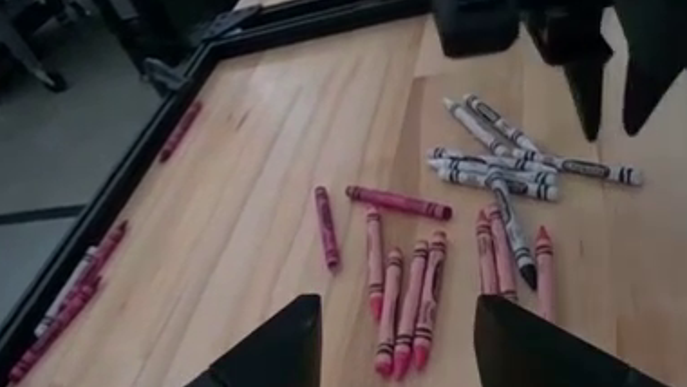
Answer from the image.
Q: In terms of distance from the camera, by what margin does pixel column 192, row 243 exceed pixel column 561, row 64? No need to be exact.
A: About 170 mm
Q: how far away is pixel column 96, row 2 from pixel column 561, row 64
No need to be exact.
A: About 3045 mm
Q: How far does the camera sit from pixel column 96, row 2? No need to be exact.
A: About 2891 mm
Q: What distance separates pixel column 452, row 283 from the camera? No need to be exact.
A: About 330 mm
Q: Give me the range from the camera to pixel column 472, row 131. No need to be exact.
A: About 417 mm
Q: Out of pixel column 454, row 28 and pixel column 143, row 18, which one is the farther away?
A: Pixel column 143, row 18
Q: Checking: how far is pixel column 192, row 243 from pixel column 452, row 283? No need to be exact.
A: About 208 mm
